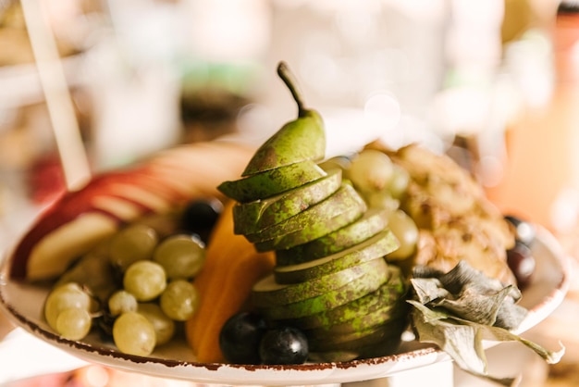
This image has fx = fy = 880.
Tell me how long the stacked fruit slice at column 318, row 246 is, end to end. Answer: 5.4 inches.
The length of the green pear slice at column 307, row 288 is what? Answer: 2.4 inches.
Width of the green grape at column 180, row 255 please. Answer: 0.9 inches.
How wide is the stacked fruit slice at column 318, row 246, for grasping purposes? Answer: 2.8 inches.
